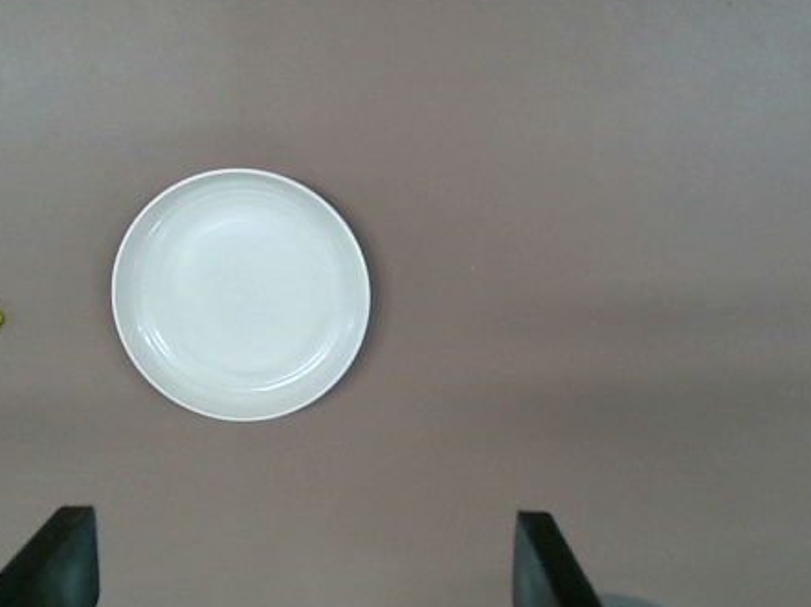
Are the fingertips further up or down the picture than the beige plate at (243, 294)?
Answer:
down
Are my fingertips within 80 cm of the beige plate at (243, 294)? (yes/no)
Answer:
yes
